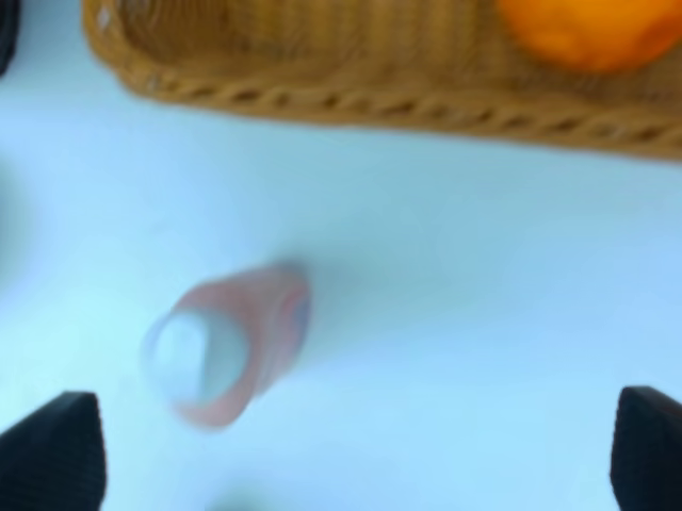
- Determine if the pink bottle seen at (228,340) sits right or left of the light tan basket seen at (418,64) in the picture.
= left
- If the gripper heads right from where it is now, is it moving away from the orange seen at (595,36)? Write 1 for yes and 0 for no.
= 0
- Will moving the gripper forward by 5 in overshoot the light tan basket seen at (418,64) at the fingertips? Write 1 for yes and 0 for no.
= 0
